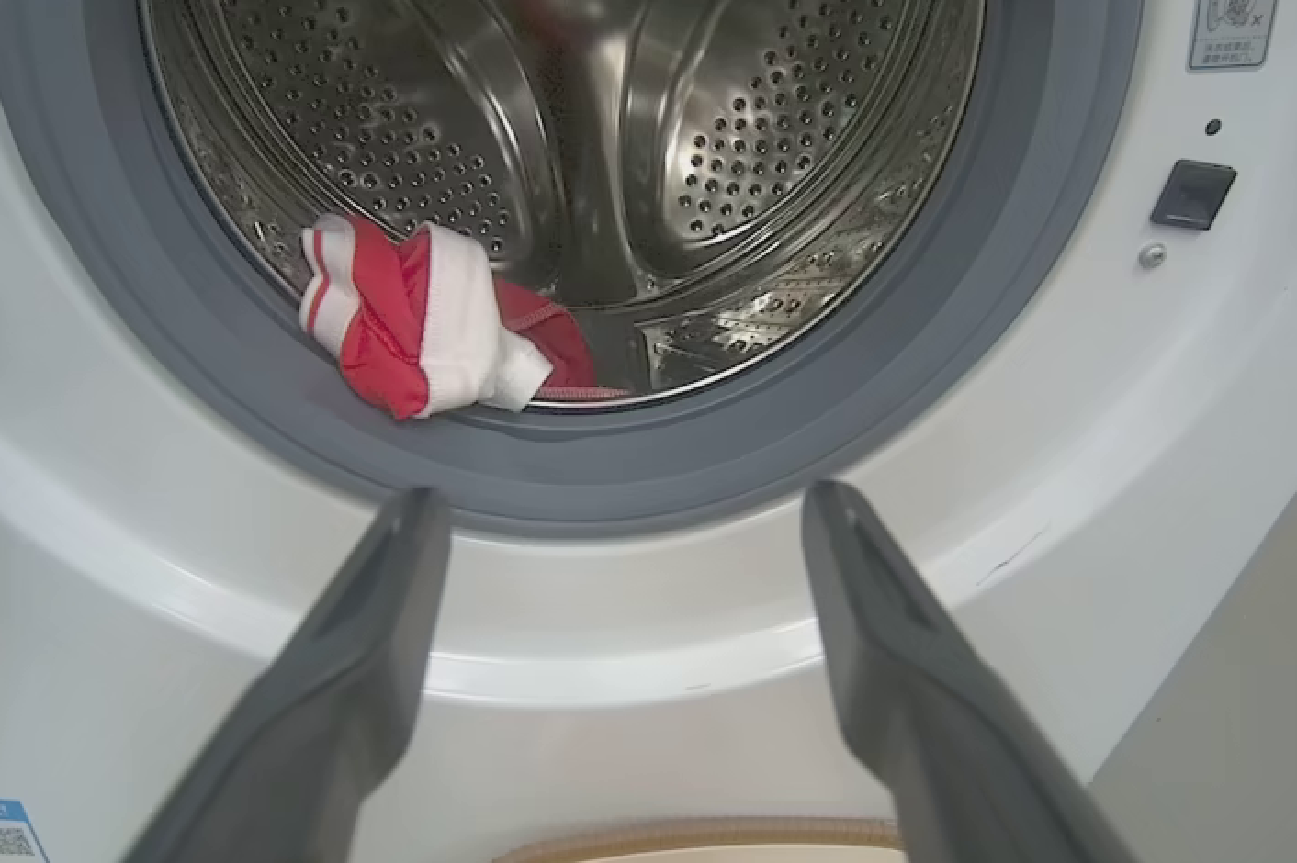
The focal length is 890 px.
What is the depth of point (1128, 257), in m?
0.300
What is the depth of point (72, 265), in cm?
27.9
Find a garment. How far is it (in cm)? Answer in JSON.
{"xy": [447, 336], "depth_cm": 36.1}
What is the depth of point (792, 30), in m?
0.588
